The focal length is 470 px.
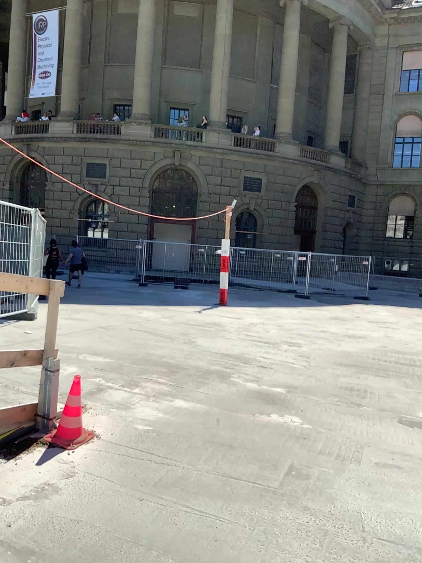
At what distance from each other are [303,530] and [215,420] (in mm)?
1441

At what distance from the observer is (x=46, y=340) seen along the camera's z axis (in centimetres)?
355

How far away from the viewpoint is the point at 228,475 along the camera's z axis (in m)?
3.04

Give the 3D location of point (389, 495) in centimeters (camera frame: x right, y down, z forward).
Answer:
(110, 133, 292)

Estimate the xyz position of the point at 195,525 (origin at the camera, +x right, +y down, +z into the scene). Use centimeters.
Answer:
(-9, 131, 252)

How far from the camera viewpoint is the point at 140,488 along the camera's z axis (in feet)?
9.34

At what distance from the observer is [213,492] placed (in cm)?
283

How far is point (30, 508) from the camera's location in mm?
2594

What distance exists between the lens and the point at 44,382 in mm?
3553

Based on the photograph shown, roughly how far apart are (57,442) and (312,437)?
189cm

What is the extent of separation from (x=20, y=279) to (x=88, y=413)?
127 centimetres

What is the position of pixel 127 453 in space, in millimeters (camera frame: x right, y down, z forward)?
(-588, 1205, 3277)

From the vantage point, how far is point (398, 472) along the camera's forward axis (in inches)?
127

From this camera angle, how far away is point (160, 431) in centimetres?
365

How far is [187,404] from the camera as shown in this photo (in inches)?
164
